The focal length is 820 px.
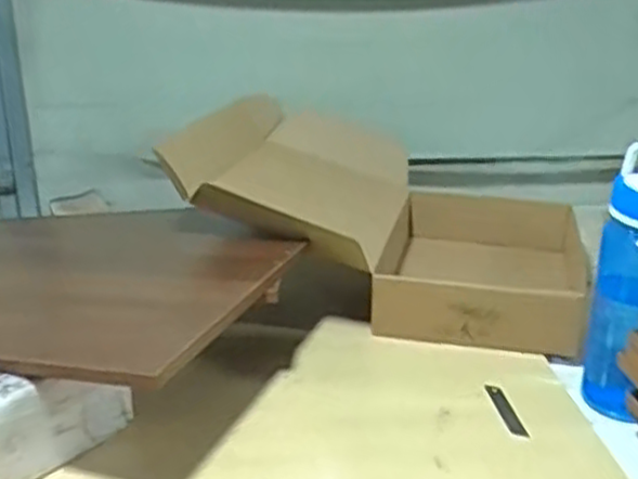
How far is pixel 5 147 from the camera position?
141.7 centimetres

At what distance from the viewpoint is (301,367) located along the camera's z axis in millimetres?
965

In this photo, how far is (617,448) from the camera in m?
0.84

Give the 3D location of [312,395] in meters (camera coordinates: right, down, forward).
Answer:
(-0.007, 0.173, 0.909)

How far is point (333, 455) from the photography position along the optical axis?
80.3cm

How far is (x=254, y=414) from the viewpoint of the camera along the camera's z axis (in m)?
0.88

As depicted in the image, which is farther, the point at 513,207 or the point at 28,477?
the point at 513,207

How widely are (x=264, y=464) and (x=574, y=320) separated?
0.47 meters

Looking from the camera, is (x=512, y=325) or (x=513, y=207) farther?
(x=513, y=207)

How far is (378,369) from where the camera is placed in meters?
0.97

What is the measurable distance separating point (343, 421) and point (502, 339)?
27.2 cm

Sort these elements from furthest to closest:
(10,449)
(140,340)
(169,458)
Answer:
(169,458), (140,340), (10,449)

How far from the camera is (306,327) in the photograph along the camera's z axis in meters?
1.04

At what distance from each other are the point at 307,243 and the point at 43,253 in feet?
1.08

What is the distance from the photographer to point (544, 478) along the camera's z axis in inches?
29.94

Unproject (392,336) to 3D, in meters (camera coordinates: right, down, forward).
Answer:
(0.093, 0.123, 1.033)

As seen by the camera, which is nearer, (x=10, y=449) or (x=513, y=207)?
(x=10, y=449)

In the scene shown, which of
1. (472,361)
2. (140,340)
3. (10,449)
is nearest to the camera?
(10,449)

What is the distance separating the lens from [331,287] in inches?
40.48

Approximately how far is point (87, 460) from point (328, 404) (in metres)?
0.26

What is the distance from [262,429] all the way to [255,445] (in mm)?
37

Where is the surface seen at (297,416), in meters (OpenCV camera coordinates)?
(-0.023, 0.188, 0.867)

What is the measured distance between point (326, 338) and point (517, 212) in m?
0.47
